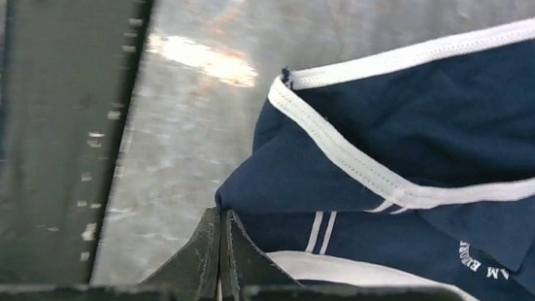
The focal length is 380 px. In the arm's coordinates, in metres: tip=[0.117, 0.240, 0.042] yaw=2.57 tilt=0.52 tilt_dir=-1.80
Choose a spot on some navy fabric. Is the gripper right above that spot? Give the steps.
Navy fabric: at (451, 121)
Where the gripper would land: (235, 185)
Gap right in the picture ≈ 0.085 m
Gap up in the picture ≈ 0.038 m
Picture right, in the arm's axes = (cos(yaw), sin(yaw)) = (cos(2.57), sin(2.57)) = (-0.841, 0.541)
Picture up, in the arm's axes = (-sin(yaw), cos(yaw)) = (-0.541, -0.841)
Move = gap right × picture right + gap up × picture up = 0.085 × (-0.841, 0.541) + 0.038 × (-0.541, -0.841) = (-0.092, 0.014) m
Target = tip + move = (0.117, 0.240) + (-0.092, 0.014) = (0.025, 0.254) m
Length of the move = √((-0.092)² + 0.014²) = 0.093 m
Lined up (within 0.02 m)? 0.093 ≥ 0.02, so no
